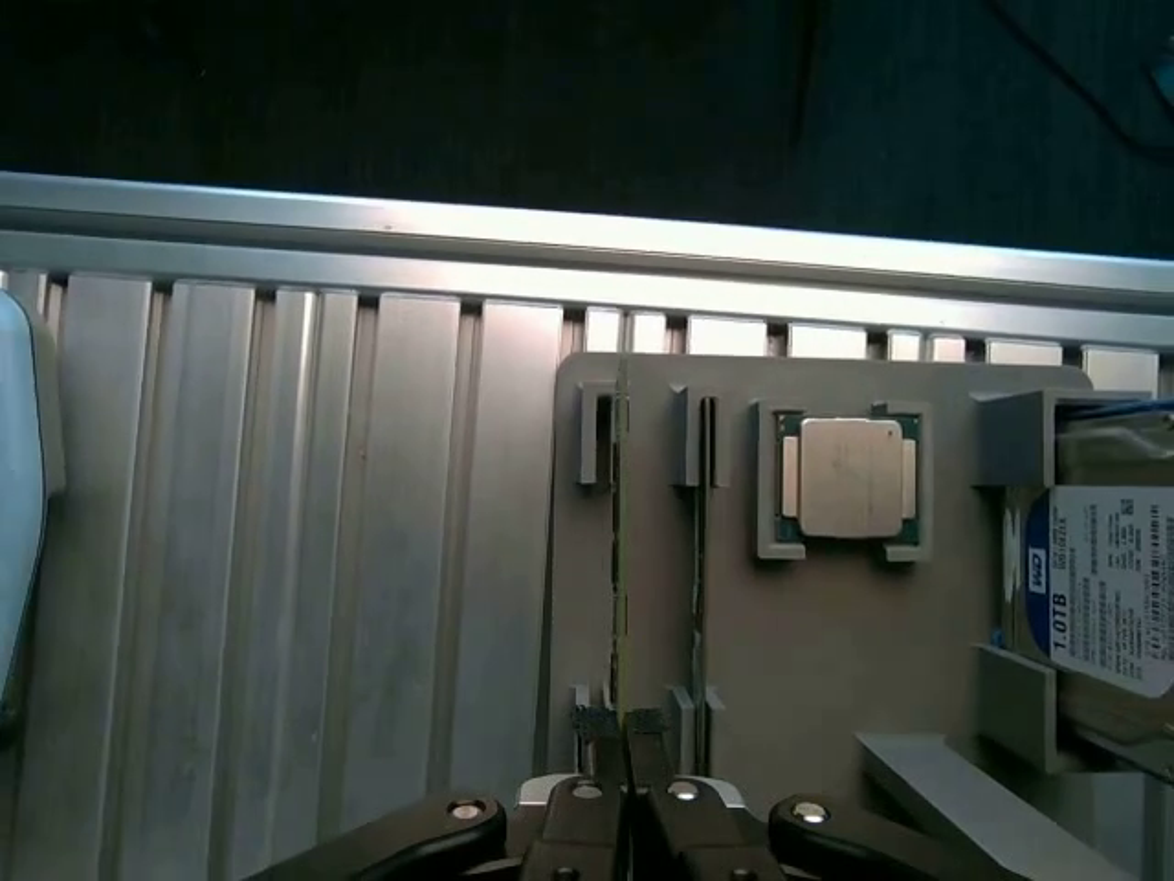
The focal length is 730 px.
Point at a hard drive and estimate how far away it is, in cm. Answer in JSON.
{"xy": [1099, 586], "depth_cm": 21.7}
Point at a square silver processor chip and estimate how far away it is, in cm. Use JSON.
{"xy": [852, 476], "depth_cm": 25.7}
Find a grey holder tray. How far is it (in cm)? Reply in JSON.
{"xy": [826, 643], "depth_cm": 26.7}
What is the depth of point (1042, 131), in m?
1.199
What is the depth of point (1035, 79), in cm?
120.6
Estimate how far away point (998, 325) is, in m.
0.285
